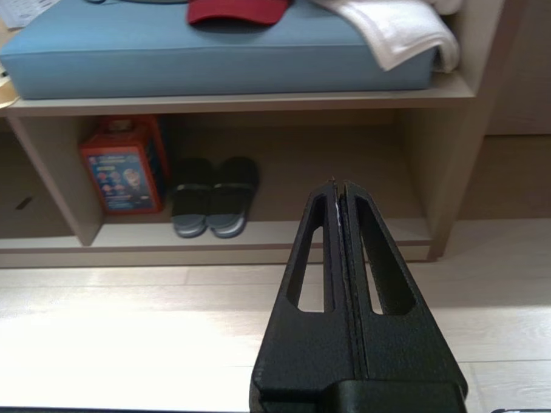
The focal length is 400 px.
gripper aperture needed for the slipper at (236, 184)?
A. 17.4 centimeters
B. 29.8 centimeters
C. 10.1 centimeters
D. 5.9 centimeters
C. 10.1 centimeters
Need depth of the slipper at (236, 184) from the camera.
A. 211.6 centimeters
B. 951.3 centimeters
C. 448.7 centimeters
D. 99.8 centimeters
D. 99.8 centimeters
